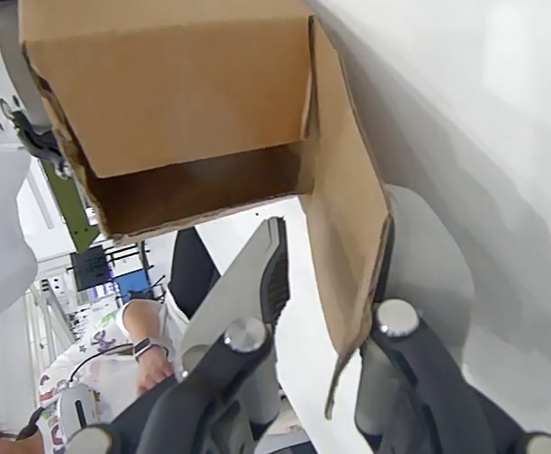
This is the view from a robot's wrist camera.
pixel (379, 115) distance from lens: 123 mm.
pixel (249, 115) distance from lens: 136 mm.
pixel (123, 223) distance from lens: 149 mm.
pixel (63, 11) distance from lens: 114 mm.
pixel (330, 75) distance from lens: 118 mm.
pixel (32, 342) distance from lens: 6014 mm.
